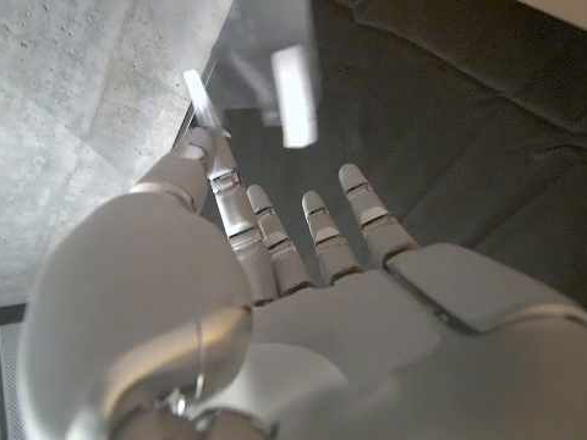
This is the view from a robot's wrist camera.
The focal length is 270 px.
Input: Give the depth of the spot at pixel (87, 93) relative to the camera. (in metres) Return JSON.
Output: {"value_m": 0.723}
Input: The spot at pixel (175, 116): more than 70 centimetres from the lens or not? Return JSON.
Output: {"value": true}
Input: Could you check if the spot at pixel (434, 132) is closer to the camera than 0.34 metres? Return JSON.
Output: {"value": false}
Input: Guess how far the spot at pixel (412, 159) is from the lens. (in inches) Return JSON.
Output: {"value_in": 18.3}
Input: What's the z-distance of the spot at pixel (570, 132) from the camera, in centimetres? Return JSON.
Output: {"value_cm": 38.2}
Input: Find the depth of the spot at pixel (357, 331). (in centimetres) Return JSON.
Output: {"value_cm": 6.3}
